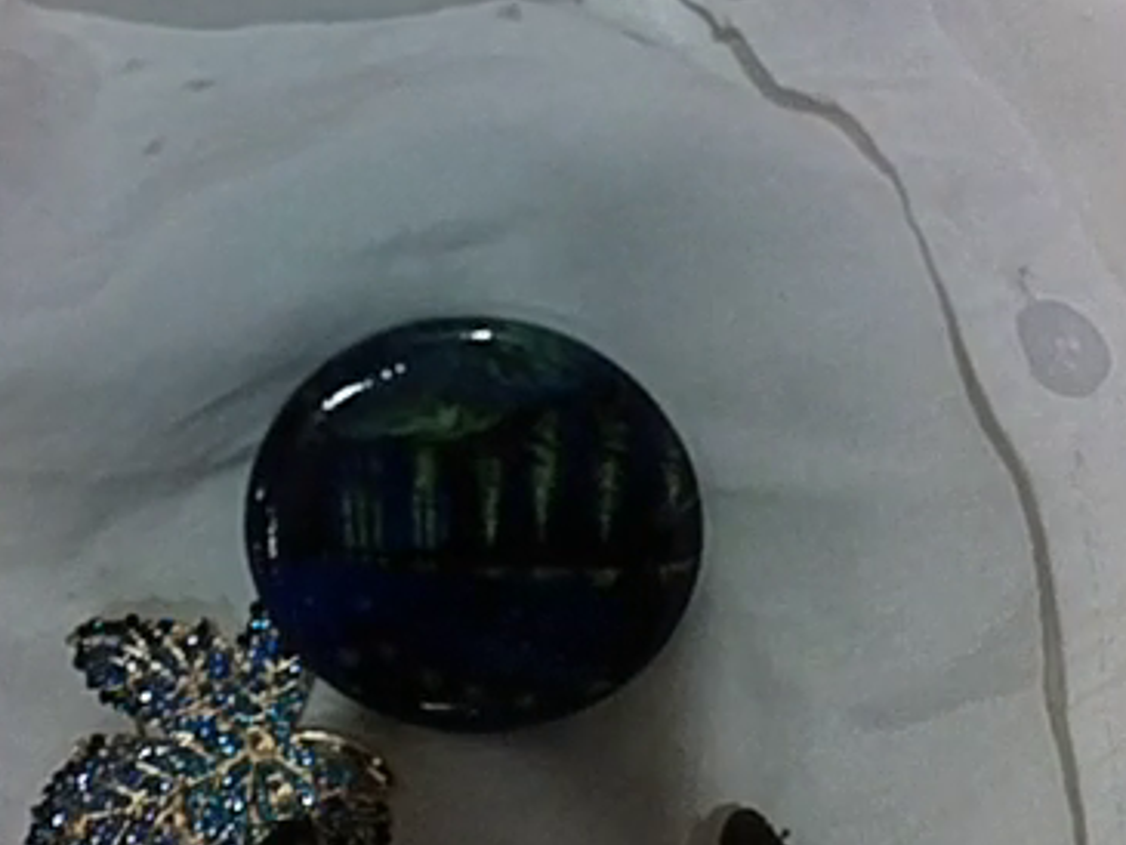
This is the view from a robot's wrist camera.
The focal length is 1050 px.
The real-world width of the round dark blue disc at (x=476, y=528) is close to four centimetres.
